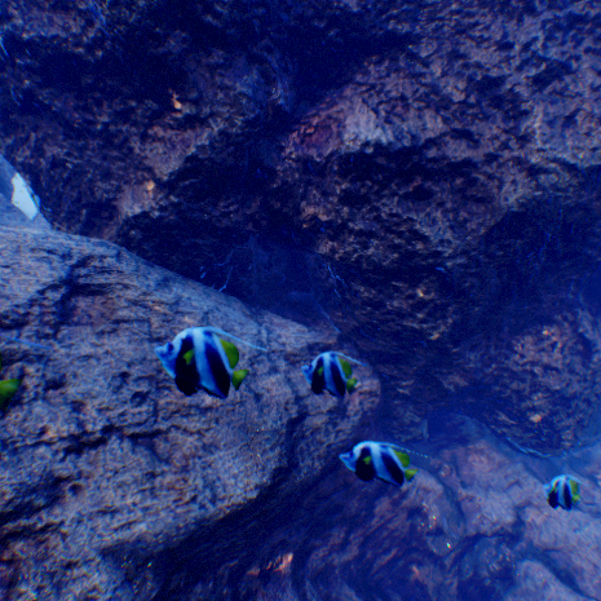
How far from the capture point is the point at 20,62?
9.33 feet

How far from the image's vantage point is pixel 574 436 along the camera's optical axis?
511cm

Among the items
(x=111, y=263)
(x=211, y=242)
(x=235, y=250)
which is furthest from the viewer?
(x=235, y=250)

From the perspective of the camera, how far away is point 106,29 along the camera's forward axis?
106 inches

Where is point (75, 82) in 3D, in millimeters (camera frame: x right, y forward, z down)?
(-1791, 3020, -1740)

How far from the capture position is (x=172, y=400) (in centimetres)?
327

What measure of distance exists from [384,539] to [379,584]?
1.41ft

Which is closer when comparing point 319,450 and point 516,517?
point 319,450

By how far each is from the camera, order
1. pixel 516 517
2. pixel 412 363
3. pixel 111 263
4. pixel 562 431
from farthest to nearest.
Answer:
pixel 516 517 → pixel 562 431 → pixel 412 363 → pixel 111 263

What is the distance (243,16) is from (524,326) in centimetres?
399

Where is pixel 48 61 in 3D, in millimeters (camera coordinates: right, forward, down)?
(-1936, 2884, -1836)

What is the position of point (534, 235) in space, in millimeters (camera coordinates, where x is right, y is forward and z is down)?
(1976, 3626, -569)

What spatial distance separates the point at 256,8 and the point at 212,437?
328 centimetres

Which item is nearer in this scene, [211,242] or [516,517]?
[211,242]

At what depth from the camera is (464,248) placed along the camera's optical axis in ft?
11.6

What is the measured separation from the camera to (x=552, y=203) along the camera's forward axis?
3.43m

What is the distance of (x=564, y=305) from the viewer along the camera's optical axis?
4.44m

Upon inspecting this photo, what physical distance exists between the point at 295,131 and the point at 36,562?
3.57 metres

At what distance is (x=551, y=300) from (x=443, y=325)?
1243mm

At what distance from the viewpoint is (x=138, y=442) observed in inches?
119

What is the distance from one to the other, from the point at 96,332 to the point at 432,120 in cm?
314

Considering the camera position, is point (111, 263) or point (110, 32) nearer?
point (110, 32)

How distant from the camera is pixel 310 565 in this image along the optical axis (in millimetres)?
4313
